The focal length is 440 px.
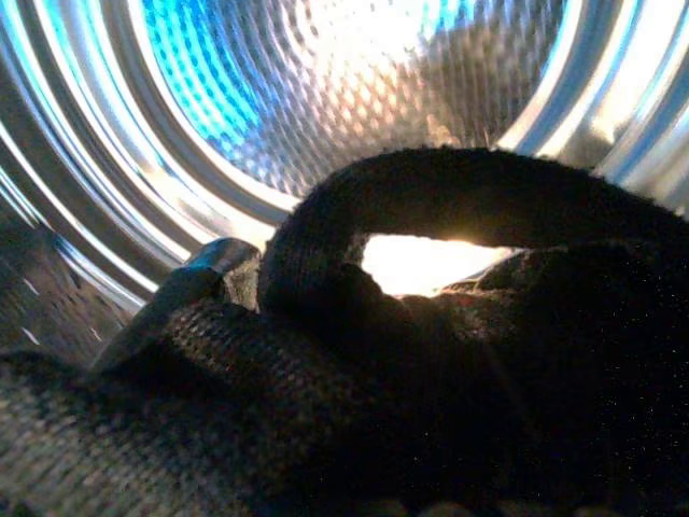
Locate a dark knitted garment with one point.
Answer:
(452, 357)

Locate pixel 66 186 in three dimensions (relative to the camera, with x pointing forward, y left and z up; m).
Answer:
(0.375, 0.241, 0.058)

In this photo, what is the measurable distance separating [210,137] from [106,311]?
0.178m

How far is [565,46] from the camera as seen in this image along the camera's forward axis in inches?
11.76

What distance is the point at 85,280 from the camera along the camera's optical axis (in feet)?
1.238

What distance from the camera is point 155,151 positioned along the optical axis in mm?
387

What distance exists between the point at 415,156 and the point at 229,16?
34.0 cm

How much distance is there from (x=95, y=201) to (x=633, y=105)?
42.5 centimetres

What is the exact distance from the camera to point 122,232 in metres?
0.392

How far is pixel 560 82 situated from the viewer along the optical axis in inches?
12.13

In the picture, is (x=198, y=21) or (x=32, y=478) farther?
(x=198, y=21)

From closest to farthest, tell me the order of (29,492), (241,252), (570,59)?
1. (29,492)
2. (241,252)
3. (570,59)

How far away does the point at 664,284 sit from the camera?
0.067 metres

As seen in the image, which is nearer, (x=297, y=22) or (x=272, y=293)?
(x=272, y=293)

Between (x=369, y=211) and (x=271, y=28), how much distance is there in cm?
32.6

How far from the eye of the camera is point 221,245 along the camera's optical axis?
0.099 meters

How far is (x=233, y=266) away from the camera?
0.089 metres

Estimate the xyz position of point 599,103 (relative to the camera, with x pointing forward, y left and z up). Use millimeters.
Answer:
(298, -174, 103)
